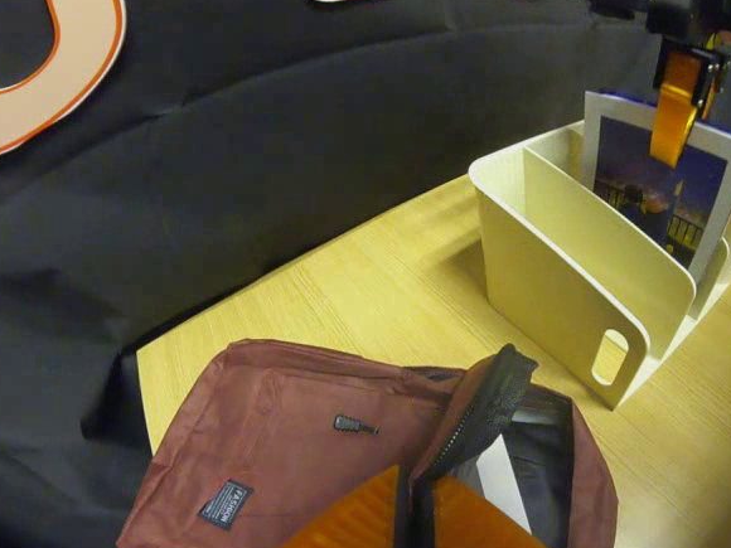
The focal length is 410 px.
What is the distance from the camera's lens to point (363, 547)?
79 mm

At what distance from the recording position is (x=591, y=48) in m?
0.536

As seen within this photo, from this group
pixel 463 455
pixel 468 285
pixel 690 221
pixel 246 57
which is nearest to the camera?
pixel 463 455

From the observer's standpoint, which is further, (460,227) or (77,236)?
(460,227)

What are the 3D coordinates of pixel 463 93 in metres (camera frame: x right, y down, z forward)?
(0.133, -0.300, 0.519)

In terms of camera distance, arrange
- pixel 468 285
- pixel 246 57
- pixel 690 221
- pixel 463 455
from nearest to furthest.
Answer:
1. pixel 463 455
2. pixel 690 221
3. pixel 246 57
4. pixel 468 285

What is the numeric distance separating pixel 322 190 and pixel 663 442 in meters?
0.530

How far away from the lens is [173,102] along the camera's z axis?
34.8 cm

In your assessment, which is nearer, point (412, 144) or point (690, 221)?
point (690, 221)

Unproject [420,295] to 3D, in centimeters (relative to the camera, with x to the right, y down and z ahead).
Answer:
(6.9, 3.0, 50.8)

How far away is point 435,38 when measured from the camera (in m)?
0.427

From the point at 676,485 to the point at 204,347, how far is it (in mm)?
611

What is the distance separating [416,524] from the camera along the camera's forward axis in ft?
0.304

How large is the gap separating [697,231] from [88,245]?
653 mm

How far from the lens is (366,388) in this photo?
12.81 inches

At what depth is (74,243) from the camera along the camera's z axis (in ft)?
1.308

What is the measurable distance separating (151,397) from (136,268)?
21.0cm

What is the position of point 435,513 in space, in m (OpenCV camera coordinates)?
(0.019, 0.078, 0.096)

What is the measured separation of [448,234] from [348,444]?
1.270ft

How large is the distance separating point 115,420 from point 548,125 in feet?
3.014

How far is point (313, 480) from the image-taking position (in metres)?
0.271

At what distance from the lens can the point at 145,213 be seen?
16.78 inches

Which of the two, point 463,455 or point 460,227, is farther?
point 460,227
